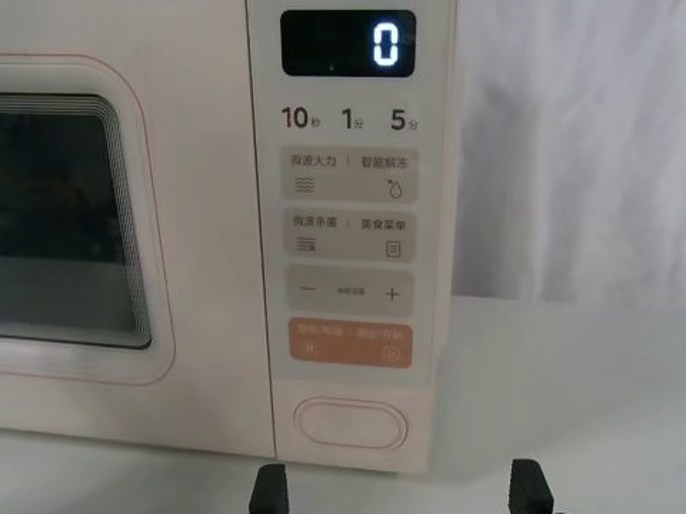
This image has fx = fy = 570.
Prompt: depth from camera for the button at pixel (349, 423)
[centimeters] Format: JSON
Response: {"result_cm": 28}

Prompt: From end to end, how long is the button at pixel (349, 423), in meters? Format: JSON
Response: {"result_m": 0.06}

